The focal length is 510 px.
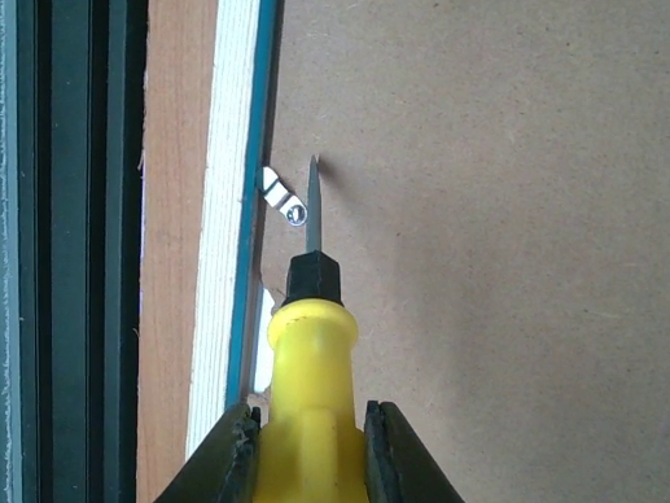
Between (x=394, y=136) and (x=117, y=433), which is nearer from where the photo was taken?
(x=394, y=136)

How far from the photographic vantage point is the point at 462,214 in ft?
0.52

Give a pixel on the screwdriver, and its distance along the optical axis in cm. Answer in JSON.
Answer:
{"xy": [307, 342], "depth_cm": 10.0}

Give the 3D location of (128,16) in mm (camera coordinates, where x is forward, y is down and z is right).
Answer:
(186, -89, -78)

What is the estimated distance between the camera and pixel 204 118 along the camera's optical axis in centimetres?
18.2

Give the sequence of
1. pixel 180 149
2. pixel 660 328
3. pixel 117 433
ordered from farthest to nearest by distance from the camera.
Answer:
1. pixel 117 433
2. pixel 180 149
3. pixel 660 328

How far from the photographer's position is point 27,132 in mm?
206

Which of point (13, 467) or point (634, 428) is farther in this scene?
point (13, 467)

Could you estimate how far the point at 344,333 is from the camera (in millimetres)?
106

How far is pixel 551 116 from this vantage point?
0.15 metres

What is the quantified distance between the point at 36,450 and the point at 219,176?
0.16 meters

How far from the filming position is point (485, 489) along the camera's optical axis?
165mm

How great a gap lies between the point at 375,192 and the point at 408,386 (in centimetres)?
6.5

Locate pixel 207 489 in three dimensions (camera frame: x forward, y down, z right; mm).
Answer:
(62, 30, -16)

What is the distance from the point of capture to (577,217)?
148mm

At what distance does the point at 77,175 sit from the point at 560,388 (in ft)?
0.63

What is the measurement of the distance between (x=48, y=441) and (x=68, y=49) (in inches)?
6.72

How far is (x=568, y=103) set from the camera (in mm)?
145
